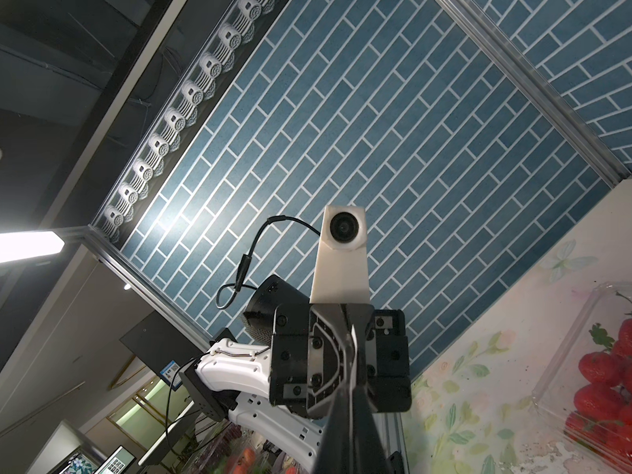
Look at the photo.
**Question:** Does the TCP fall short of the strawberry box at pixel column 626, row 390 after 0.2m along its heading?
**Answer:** No.

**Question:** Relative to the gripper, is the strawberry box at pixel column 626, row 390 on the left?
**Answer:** No.

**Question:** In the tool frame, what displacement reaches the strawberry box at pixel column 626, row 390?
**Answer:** 0.310m right, 0.177m down, 0.136m forward.

